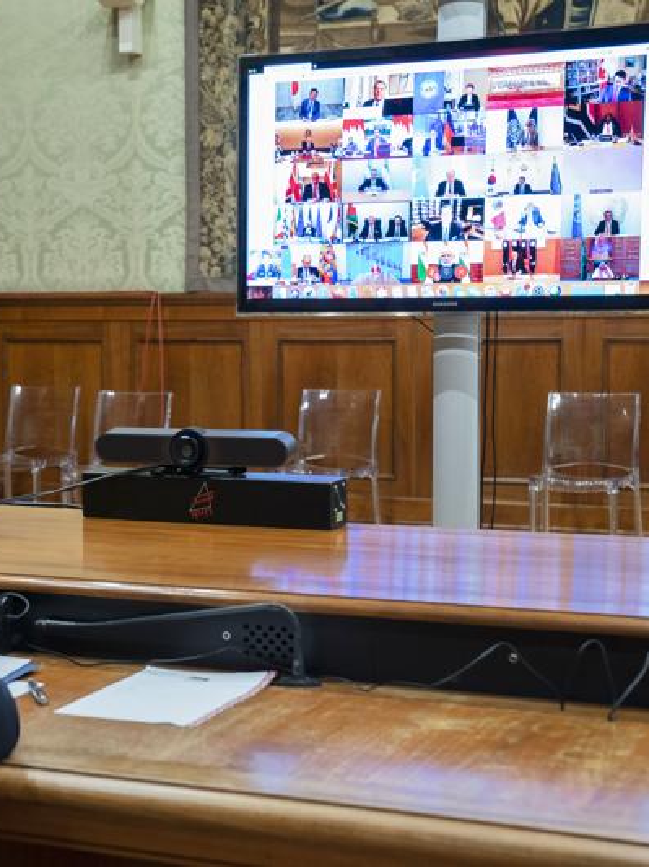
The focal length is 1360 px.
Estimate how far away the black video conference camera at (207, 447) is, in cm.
251.0
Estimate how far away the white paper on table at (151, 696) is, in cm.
179.2
